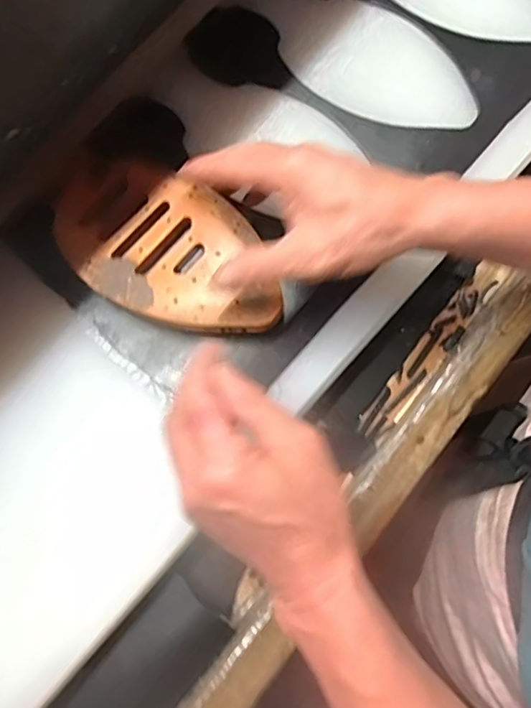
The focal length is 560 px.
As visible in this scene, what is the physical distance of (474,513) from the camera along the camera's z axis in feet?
1.406

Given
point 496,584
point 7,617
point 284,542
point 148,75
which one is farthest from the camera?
point 148,75

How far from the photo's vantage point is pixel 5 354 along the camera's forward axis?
43.6 cm

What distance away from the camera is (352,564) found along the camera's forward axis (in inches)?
11.10

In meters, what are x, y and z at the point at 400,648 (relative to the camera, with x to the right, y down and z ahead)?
(0.070, 0.153, 0.288)

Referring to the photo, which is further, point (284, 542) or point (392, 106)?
point (392, 106)

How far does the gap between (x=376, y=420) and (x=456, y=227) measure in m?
0.161

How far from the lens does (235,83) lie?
437 millimetres

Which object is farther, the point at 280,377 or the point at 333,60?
the point at 333,60

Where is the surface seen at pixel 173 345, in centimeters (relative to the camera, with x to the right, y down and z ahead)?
(-6.3, -0.6, 38.1)

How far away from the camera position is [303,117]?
16.76 inches

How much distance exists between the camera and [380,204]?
311 millimetres

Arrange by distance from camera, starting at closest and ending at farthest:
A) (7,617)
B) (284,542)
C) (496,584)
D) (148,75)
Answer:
(284,542) < (7,617) < (496,584) < (148,75)

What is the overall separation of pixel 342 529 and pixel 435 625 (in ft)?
0.937

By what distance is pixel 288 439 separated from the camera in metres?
0.291

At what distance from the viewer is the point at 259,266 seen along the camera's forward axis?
0.328m

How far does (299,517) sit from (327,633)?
6.4 cm

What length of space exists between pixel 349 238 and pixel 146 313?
5.56 inches

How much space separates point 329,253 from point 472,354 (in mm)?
158

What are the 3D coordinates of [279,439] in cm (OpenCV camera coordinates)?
(0.7, 4.4, 29.0)

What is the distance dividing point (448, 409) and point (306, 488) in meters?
0.164

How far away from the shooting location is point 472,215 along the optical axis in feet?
1.022

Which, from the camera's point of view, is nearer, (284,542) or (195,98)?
(284,542)
